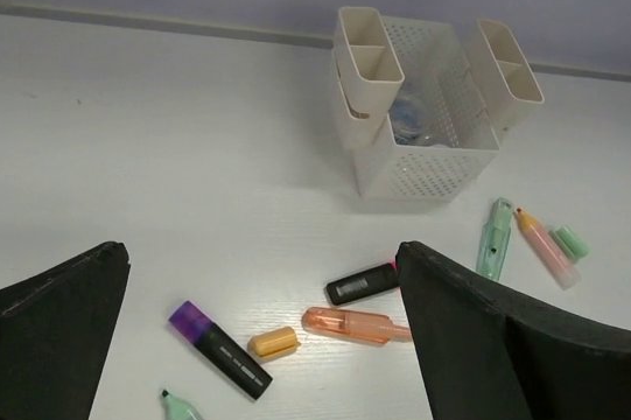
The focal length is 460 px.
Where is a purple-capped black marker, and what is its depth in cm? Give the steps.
Pixel: (190, 322)
Endpoints: (176, 309), (264, 389)
Span in the image = √((264 - 176)² + (389 - 309)²) = 119 px
Physical span ≈ 10.3 cm
Distance from the camera = focal length × physical span / span in the image = 460 × 10.3 / 119 = 39.8 cm
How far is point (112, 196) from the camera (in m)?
0.465
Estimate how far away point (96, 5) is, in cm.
61.3
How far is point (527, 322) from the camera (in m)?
0.079
